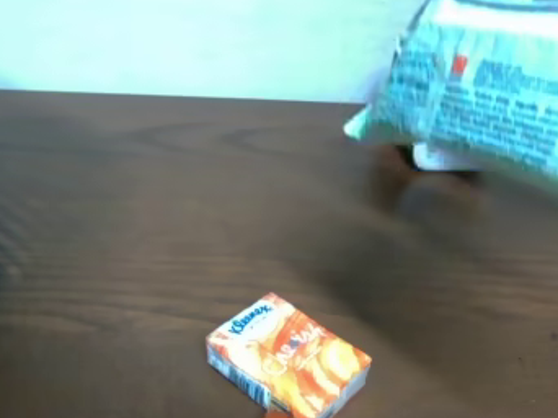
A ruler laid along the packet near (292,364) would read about 78mm.
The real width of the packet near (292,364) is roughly 54mm.
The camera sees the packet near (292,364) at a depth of 278mm.
